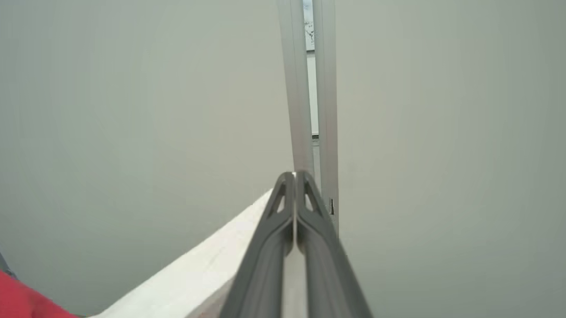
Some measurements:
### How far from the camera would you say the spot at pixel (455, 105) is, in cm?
39.9cm

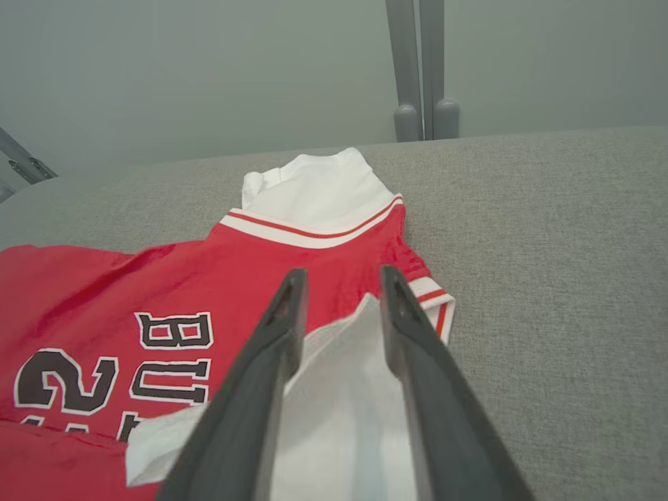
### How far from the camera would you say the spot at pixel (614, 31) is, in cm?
43.5cm

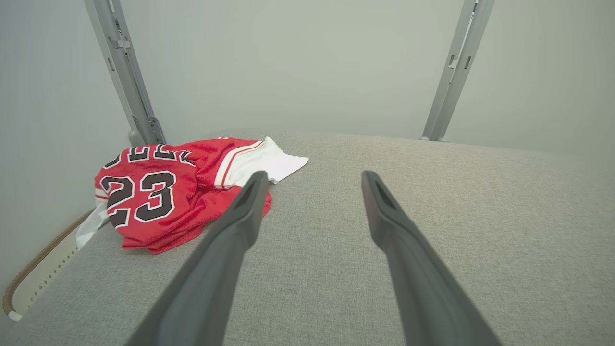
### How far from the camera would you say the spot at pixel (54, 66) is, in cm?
48.3cm

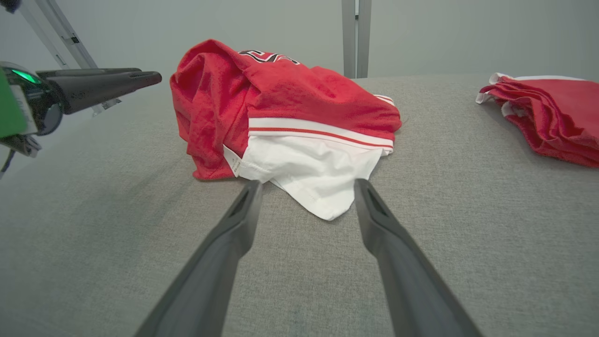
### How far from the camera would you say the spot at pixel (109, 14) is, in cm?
74.8cm

